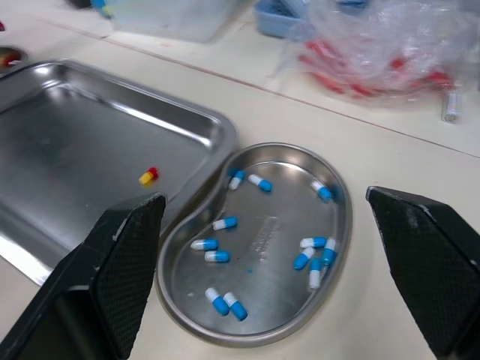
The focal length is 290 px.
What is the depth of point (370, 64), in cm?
30.3
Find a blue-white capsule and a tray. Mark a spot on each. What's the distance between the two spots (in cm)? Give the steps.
Blue-white capsule: at (234, 304), depth ≈ 19.3 cm
Tray: at (275, 219), depth ≈ 24.3 cm
Offset across the image ≈ 5.9 cm
Depth offset = 24.3 − 19.3 = 5.0 cm
Distance = √(offset across the image² + depth offset²) = √(5.9² + 5.0²) = 7.7 cm
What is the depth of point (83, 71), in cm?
36.8
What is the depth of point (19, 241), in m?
0.213
